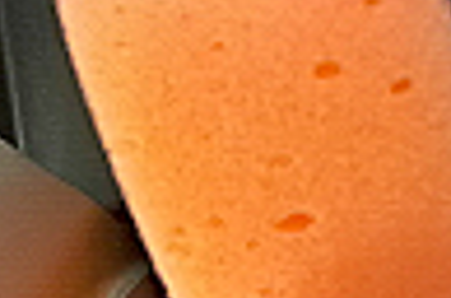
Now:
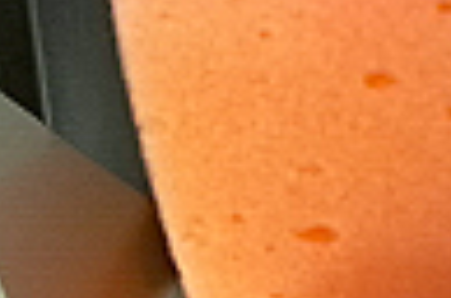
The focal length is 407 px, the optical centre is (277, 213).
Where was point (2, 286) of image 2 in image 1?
out of view
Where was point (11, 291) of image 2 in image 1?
out of view
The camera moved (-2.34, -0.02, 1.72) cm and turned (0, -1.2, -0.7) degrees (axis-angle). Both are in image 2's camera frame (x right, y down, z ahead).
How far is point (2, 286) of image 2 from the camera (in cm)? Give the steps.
Match in image 1: out of view, so can't triangulate
Depth by eye: about 11.3 cm
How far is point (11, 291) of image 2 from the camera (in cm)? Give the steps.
Match in image 1: out of view, so can't triangulate
Depth by eye: about 11.5 cm
